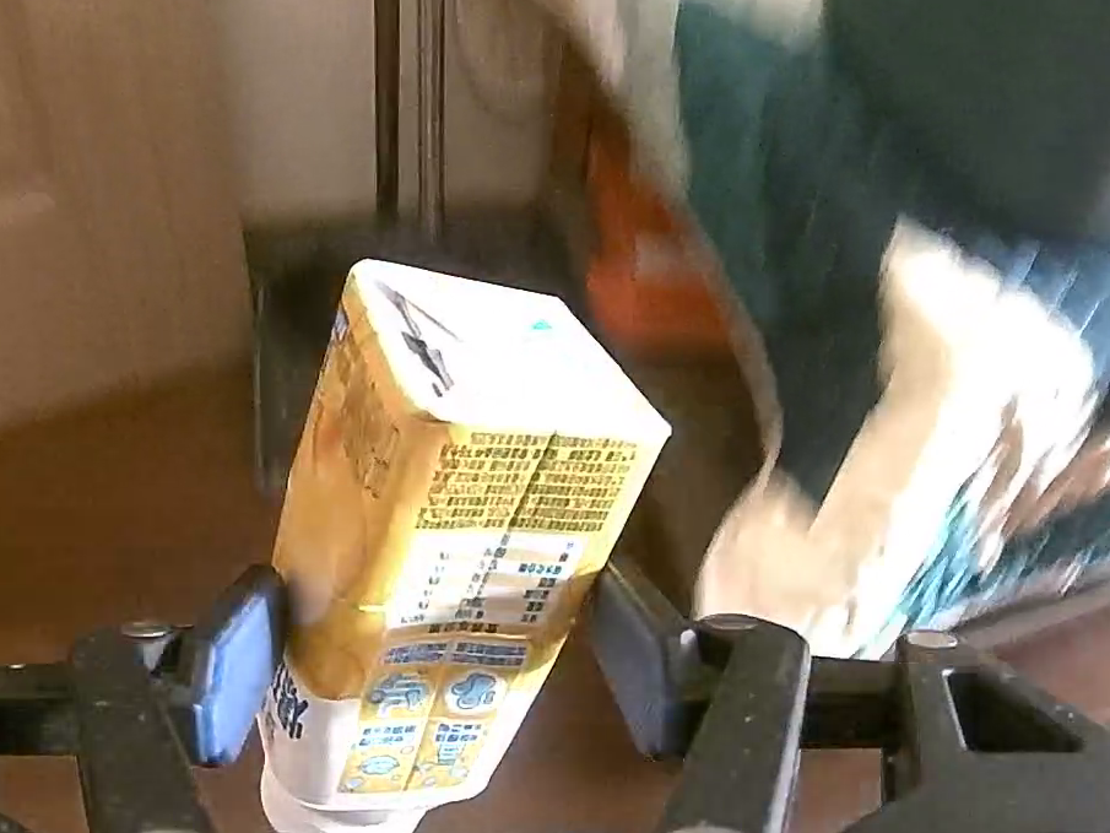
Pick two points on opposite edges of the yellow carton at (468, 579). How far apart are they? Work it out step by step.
True size ≈ 4.7 cm
Edge pixels: (281, 523), (575, 611)
Size in the image = √((575 - 281)² + (611 - 523)²) = 307 px
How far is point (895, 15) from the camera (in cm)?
32.9
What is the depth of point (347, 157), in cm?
74.6
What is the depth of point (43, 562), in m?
0.622
